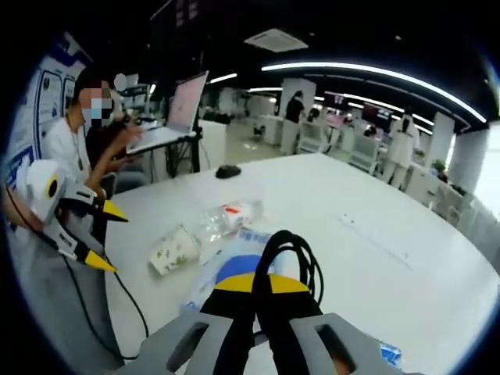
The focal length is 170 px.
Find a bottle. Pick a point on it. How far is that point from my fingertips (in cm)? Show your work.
Where the fingertips would meet: at (272, 263), depth: about 12.8 cm
Bottle: at (223, 220), depth: about 32.0 cm
Ahead = object depth - fingertip depth = 32.0 - 12.8 = 19.2 cm
Right of the fingertips: about -8.2 cm
Down from the fingertips: about -0.6 cm
Straight-line distance = sqrt(ahead^2 + right^2 + down^2) = sqrt(19.2^2 + (-8.2)^2 + (-0.6)^2) = 20.9 cm
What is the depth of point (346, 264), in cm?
29.1
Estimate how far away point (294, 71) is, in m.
3.851
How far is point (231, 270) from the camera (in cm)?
25.5
